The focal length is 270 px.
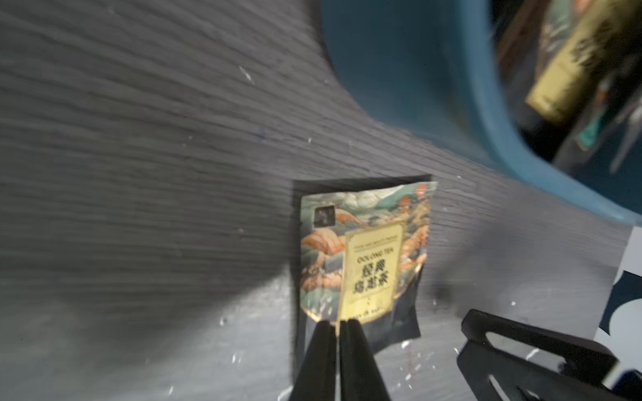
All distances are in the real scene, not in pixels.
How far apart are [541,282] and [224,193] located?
31.3 centimetres

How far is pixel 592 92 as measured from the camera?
97mm

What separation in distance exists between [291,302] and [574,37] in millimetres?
137

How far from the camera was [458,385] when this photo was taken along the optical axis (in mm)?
219

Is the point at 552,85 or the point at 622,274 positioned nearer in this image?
the point at 552,85

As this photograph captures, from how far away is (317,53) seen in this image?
94 mm

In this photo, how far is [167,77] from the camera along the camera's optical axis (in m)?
0.07

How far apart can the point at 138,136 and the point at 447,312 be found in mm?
192

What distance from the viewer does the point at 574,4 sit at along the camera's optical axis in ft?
0.26

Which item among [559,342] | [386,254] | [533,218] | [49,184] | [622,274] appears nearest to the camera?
[49,184]

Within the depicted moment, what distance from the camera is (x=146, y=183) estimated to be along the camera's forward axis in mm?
80

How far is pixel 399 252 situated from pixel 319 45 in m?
0.10

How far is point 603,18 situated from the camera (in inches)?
3.31

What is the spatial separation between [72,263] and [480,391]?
168 millimetres

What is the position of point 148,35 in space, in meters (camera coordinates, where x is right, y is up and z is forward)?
(-0.045, 0.041, 0.071)

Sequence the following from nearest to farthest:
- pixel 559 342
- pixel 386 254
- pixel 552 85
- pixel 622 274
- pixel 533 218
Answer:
pixel 552 85 < pixel 386 254 < pixel 559 342 < pixel 533 218 < pixel 622 274

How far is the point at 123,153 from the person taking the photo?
7.5 cm

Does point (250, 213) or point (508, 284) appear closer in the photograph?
point (250, 213)

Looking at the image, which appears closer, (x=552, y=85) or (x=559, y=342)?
(x=552, y=85)

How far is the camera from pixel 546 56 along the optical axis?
0.09m

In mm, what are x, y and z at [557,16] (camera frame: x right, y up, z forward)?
(75, 54, 79)

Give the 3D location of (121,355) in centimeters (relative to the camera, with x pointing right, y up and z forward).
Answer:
(-6.1, -4.4, 8.9)

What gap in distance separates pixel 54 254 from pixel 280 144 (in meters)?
0.07
